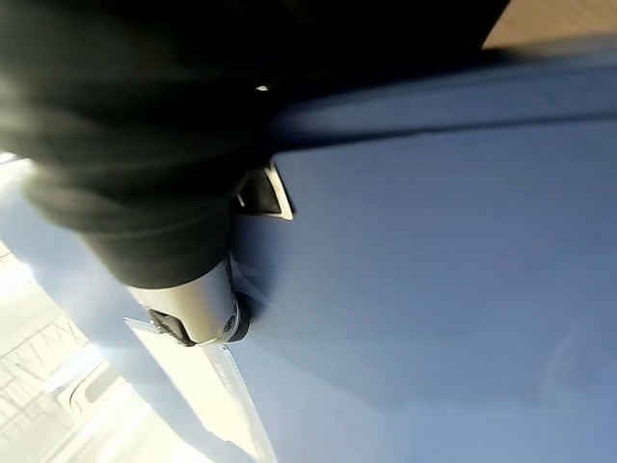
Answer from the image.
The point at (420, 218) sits 7.8 cm from the camera.
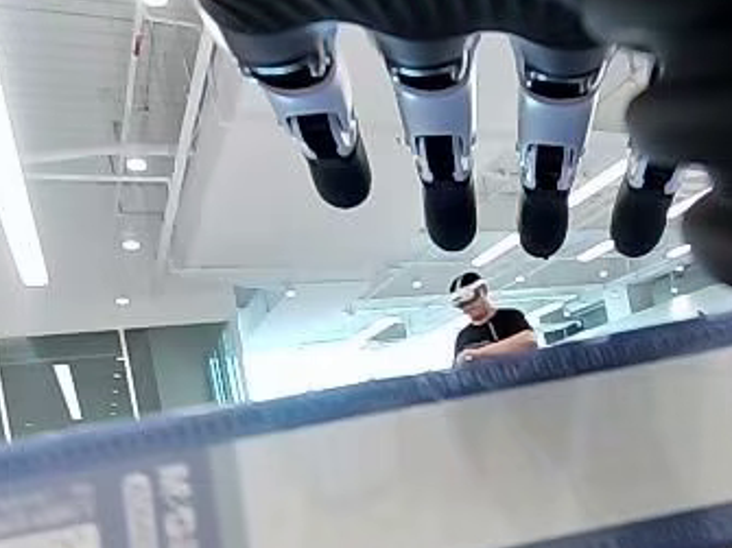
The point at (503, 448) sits 9.3 cm from the camera.
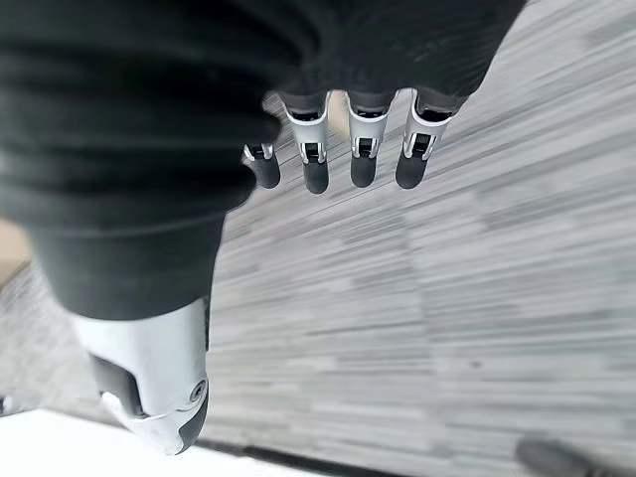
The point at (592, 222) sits 48.0 cm from the camera.
